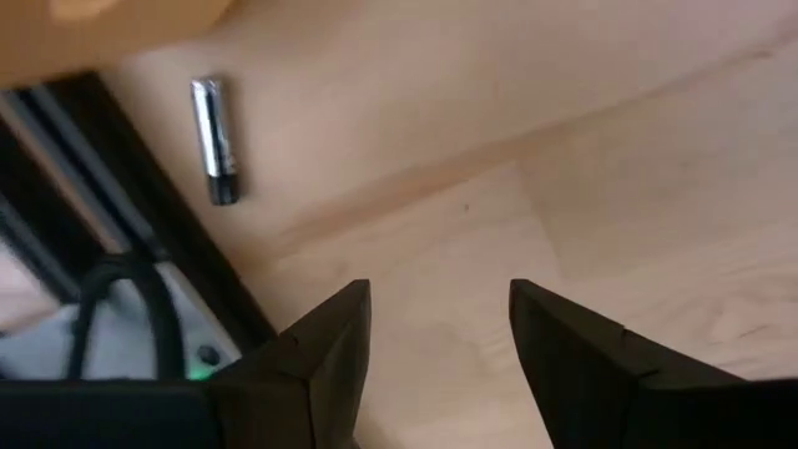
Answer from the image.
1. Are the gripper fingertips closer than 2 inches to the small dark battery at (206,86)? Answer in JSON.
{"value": false}
